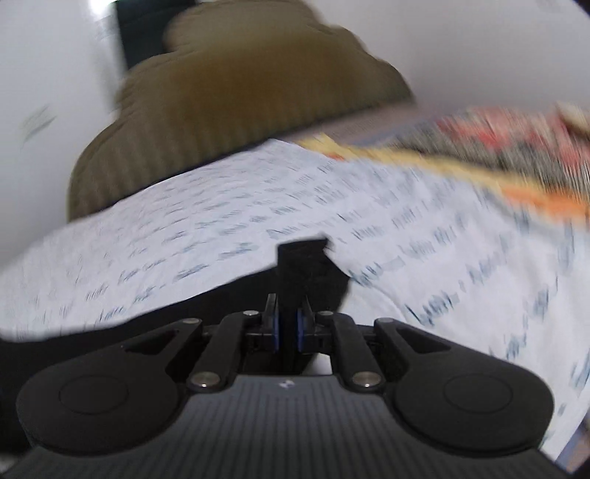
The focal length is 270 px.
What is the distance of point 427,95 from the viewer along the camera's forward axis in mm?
1512

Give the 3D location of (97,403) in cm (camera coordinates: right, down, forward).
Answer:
(-4.0, 3.6, 4.0)

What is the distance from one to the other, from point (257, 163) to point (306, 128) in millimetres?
756

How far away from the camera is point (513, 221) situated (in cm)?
23.2

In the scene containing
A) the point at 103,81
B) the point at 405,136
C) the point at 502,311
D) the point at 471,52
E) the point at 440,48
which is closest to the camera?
the point at 502,311

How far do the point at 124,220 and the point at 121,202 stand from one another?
0.635 ft

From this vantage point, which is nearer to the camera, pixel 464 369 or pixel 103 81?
pixel 464 369

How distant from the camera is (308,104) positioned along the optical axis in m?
1.304

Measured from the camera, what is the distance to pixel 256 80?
1143 mm

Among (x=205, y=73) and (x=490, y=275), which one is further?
(x=205, y=73)

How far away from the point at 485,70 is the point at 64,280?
1.917 metres

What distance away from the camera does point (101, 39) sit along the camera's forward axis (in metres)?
0.796

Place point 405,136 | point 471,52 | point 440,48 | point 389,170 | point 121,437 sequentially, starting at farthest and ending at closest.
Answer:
point 440,48 → point 471,52 → point 405,136 → point 389,170 → point 121,437

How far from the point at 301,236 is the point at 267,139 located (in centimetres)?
105.9

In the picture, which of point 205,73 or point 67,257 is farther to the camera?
point 205,73

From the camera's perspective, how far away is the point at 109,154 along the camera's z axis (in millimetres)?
957

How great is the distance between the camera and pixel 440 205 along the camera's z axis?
1.031 feet

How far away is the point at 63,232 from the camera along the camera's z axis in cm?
65.1

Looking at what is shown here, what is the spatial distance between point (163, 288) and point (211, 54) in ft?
3.748

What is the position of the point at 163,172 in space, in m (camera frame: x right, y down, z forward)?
(-0.525, -0.269, 1.091)

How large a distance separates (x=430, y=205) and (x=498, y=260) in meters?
0.142

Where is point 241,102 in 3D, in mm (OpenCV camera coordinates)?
(-197, -602, 1150)

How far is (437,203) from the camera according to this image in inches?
12.56
